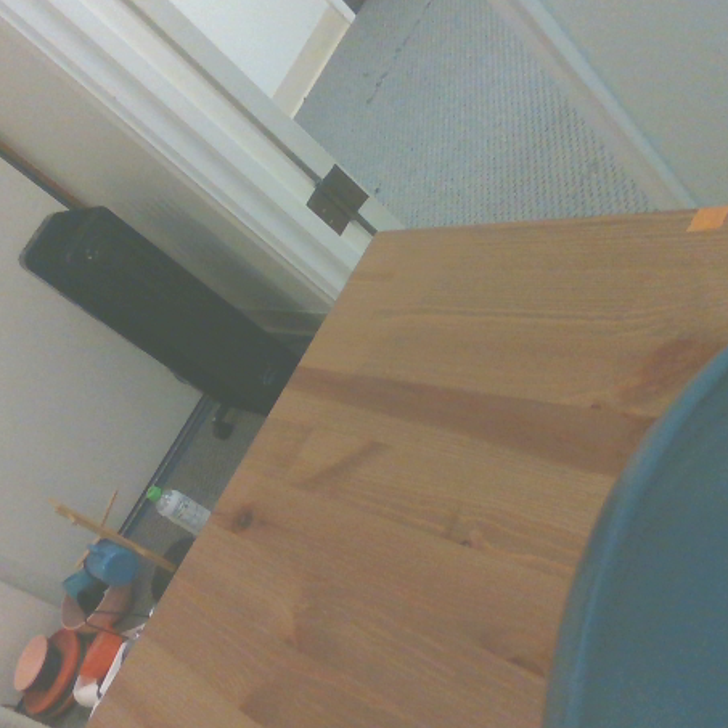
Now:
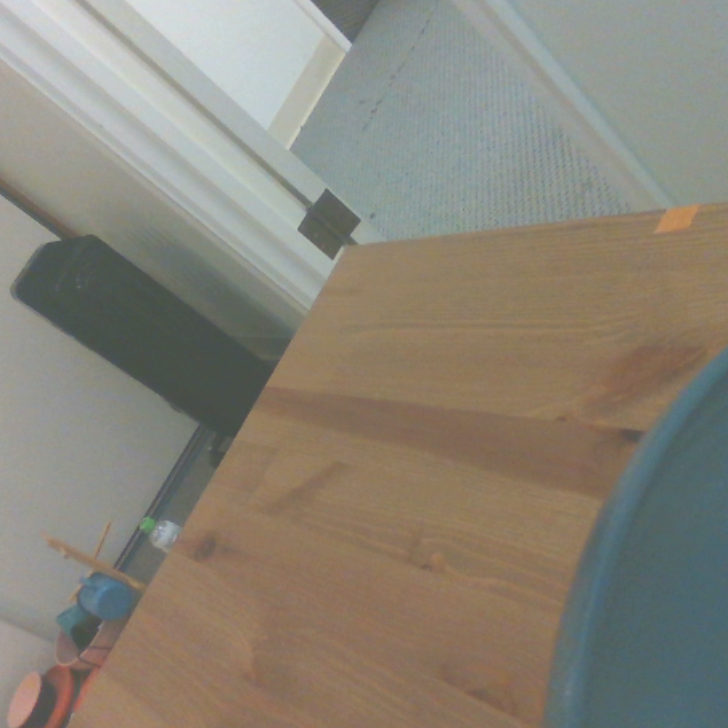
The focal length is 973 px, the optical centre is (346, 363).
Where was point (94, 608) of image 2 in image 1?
[100, 574]
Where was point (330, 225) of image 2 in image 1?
[338, 201]
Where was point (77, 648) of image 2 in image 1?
[84, 612]
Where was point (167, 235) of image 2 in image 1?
[176, 207]
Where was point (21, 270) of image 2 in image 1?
[29, 240]
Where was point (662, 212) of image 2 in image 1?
[694, 212]
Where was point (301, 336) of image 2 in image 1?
[333, 318]
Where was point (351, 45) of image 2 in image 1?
[355, 16]
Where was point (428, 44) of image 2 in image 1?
[434, 17]
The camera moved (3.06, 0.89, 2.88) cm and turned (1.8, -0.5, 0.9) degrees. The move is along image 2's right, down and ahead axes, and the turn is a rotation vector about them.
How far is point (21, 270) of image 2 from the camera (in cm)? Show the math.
Same point in image 1: (29, 240)
Lens distortion: small
Corrected for the turn = (29, 240) rotated by (-1.8, 0.5, -0.9) degrees = (38, 276)
Disparity in x = 38 - 21 = 17 px
Pixels from centre = 38 - 346 = -308 px
Depth = (focal length · move right - pixels from centre · move ahead) / disparity = (973 · 3.06 - (-308) · 2.88) / 17 = (2977.38 - (-887.04)) / 17 = 3864.42 / 17 = 227.3 cm
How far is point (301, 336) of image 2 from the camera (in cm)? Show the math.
Same point in image 1: (333, 318)
Lens distortion: small
Corrected for the turn = (333, 318) rotated by (-1.8, 0.5, -0.9) degrees = (341, 349)
Disparity in x = 341 - 301 = 40 px
Pixels from centre = 341 - 346 = -5 px
Depth = (focal length · move right - pixels from centre · move ahead) / disparity = (973 · 3.06 - (-5) · 2.88) / 40 = (2977.38 - (-14.4)) / 40 = 2991.78 / 40 = 74.8 cm
